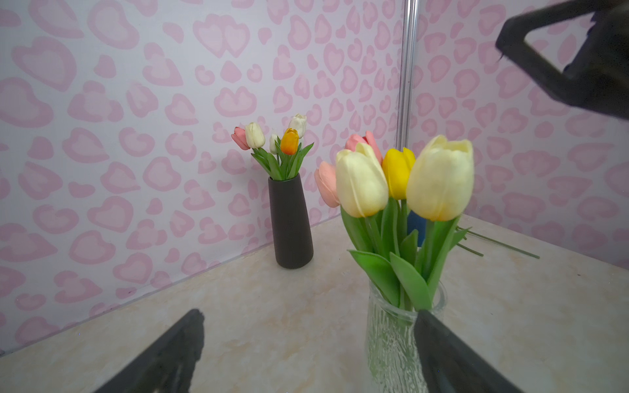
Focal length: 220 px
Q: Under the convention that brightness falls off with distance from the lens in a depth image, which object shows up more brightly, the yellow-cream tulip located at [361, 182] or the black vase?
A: the yellow-cream tulip
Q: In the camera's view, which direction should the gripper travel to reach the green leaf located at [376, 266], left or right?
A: right
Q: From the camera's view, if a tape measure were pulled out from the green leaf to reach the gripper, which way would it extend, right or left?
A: left
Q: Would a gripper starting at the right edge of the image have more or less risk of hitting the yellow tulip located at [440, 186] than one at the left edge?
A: more
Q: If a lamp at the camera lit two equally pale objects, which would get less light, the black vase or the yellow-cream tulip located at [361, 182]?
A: the black vase
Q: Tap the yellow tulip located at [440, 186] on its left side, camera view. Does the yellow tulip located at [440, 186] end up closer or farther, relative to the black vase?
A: farther
